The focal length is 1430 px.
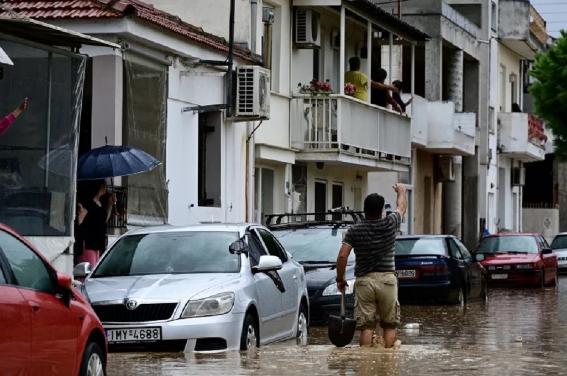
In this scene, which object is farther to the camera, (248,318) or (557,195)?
(557,195)

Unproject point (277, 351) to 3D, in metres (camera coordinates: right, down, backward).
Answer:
(-0.06, 1.63, -14.28)

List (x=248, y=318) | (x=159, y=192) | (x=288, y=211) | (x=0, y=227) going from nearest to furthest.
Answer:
1. (x=0, y=227)
2. (x=248, y=318)
3. (x=159, y=192)
4. (x=288, y=211)

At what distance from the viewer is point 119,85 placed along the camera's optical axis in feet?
70.5

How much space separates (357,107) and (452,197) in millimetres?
16949

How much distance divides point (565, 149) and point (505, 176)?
22.0 meters

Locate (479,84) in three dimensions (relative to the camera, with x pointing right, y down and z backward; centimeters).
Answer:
(698, -367, -5081)

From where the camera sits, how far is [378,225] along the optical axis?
14.6m

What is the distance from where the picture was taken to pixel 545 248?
117ft

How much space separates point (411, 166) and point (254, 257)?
2738 cm

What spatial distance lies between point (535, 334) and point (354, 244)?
204 inches

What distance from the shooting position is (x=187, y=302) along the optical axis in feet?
44.6

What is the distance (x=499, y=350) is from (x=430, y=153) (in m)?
29.7

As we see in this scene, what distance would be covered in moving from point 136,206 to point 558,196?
48771 millimetres

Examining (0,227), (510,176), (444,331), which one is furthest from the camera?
(510,176)

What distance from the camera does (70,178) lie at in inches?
684

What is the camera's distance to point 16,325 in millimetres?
9434

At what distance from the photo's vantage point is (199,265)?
1487 centimetres

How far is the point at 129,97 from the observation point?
21803 mm

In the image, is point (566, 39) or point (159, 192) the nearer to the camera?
point (159, 192)

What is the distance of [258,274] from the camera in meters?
15.1

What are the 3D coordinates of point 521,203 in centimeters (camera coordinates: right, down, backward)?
(1023, 66, -6139)
